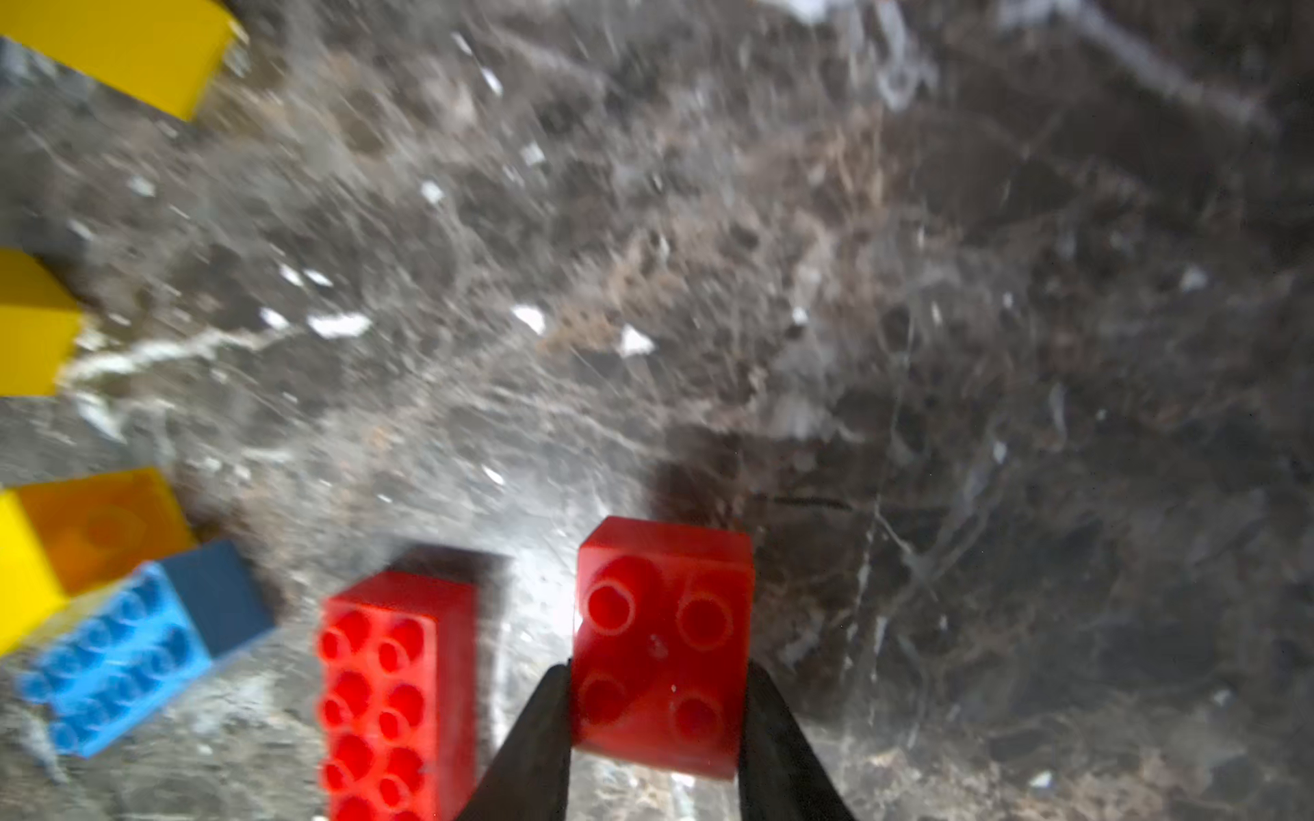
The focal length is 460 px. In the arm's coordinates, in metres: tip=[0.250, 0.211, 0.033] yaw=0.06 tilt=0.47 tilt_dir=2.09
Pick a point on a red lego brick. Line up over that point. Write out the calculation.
Red lego brick: pixel (664, 583)
Where the gripper would land: (653, 684)
Error right in the image ≈ 0.003 m
Error up in the image ≈ 0.023 m
Image right, in the arm's axes = (cos(yaw), sin(yaw)) = (cos(0.06), sin(0.06)) = (0.998, 0.060)
Image up, in the arm's axes = (-sin(yaw), cos(yaw)) = (-0.060, 0.998)
Move = error right · image right + error up · image up = 0.003 · (0.998, 0.060) + 0.023 · (-0.060, 0.998) = (0.002, 0.023) m
New position = tip + move = (0.250, 0.211) + (0.002, 0.023) = (0.252, 0.234) m
Length of the move = √(0.002² + 0.023²) = 0.023 m
Lined up before the move (within 0.02 m)? 0.023 ≥ 0.02, so no
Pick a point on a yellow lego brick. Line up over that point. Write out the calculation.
Yellow lego brick: pixel (148, 46)
Where the gripper would land: (653, 684)
Error right in the image ≈ -0.134 m
Error up in the image ≈ 0.138 m
Image right, in the arm's axes = (cos(yaw), sin(yaw)) = (cos(0.06), sin(0.06)) = (0.998, 0.060)
Image up, in the arm's axes = (-sin(yaw), cos(yaw)) = (-0.060, 0.998)
Move = error right · image right + error up · image up = -0.134 · (0.998, 0.060) + 0.138 · (-0.060, 0.998) = (-0.142, 0.130) m
New position = tip + move = (0.250, 0.211) + (-0.142, 0.130) = (0.108, 0.341) m
Length of the move = √((-0.142)² + 0.130²) = 0.193 m
Lined up before the move (within 0.02 m)? 0.193 ≥ 0.02, so no
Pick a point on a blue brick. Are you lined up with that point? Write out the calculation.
Blue brick: pixel (134, 654)
Where the gripper would land: (653, 684)
Error right in the image ≈ -0.150 m
Error up in the image ≈ -0.014 m (measured parallel to the ground, though from here the point appears above the landing spot)
Image right, in the arm's axes = (cos(yaw), sin(yaw)) = (cos(0.06), sin(0.06)) = (0.998, 0.060)
Image up, in the arm's axes = (-sin(yaw), cos(yaw)) = (-0.060, 0.998)
Move = error right · image right + error up · image up = -0.150 · (0.998, 0.060) + (-0.014) · (-0.060, 0.998) = (-0.149, -0.023) m
New position = tip + move = (0.250, 0.211) + (-0.149, -0.023) = (0.101, 0.188) m
Length of the move = √((-0.149)² + (-0.023)²) = 0.151 m
Lined up (within 0.02 m)? 0.151 ≥ 0.02, so no
